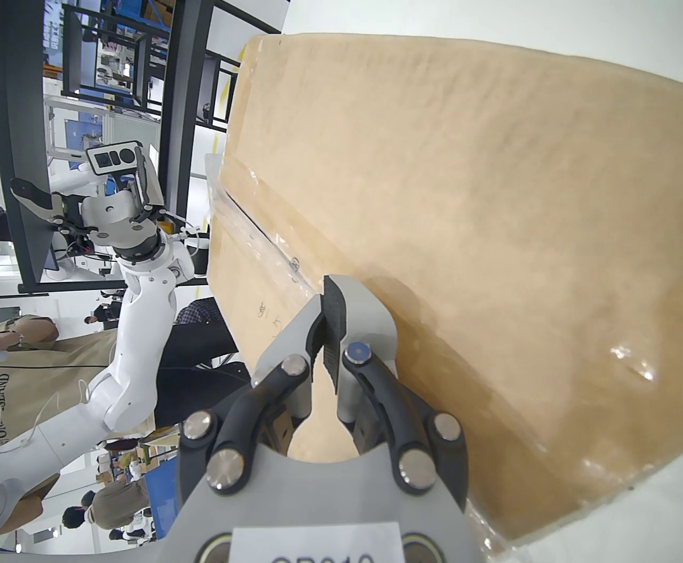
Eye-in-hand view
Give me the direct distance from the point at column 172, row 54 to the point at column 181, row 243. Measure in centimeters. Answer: 68.3 cm.
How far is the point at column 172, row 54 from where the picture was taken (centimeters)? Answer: 68.1 cm.
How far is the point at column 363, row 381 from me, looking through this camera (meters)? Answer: 0.075 m.
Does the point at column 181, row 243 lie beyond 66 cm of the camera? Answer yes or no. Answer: No.
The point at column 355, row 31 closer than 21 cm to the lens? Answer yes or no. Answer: No.
